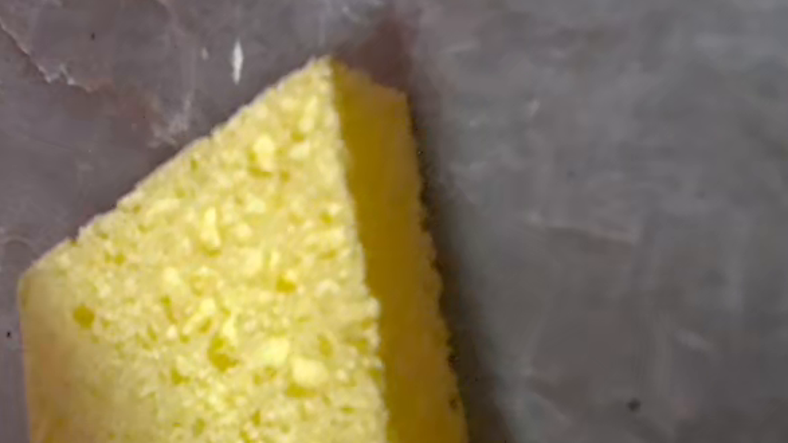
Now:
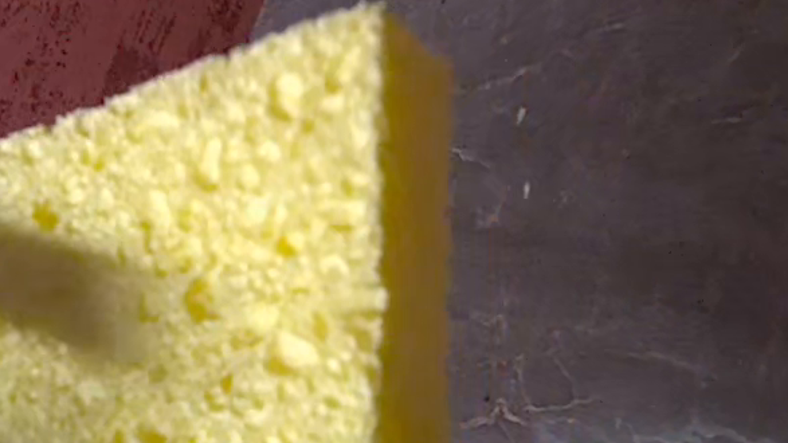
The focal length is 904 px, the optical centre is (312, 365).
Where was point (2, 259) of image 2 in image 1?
moved
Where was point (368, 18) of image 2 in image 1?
moved
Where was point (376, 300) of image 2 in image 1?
moved
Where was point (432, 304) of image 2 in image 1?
moved
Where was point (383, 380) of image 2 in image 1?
moved
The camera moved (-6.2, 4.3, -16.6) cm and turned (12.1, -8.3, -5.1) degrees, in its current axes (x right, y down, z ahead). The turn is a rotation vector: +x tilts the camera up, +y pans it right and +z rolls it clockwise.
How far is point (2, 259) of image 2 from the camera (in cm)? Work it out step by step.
Same point in image 1: it moved, so can't triangulate
Depth by eye ≈ 13.0 cm
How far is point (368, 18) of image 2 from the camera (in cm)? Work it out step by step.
Same point in image 1: it moved, so can't triangulate
Depth by eye ≈ 9.4 cm
